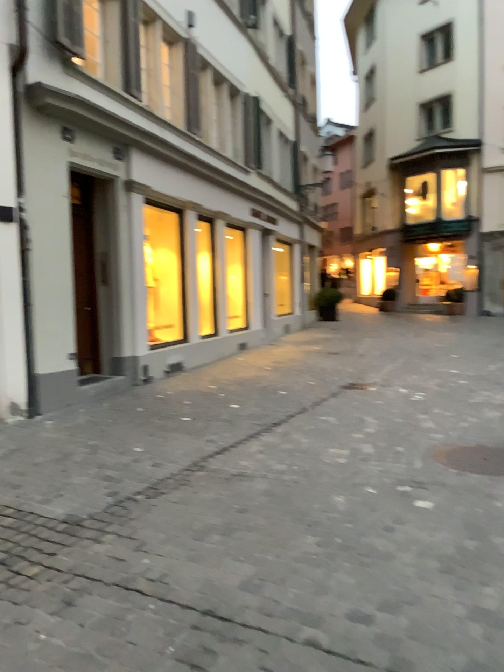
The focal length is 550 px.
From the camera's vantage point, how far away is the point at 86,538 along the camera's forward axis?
2.95 meters

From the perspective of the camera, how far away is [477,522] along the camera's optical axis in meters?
2.96

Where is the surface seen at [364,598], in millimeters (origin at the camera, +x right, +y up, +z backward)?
(468, -1109, -2277)

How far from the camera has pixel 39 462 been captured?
426 cm

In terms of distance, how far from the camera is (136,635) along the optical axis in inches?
81.7

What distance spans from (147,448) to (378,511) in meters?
2.14

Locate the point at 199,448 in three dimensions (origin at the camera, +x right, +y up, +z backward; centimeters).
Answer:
(-42, -98, -453)

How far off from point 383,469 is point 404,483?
0.88 ft

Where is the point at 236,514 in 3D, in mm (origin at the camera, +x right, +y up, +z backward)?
(-84, -1058, -3156)

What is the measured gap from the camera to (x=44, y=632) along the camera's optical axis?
212 centimetres

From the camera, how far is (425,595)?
228 centimetres

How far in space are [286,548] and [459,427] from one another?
2.55 m

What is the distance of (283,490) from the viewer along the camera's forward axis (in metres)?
3.49

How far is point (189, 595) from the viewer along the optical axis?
234 cm

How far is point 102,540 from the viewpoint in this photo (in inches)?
114
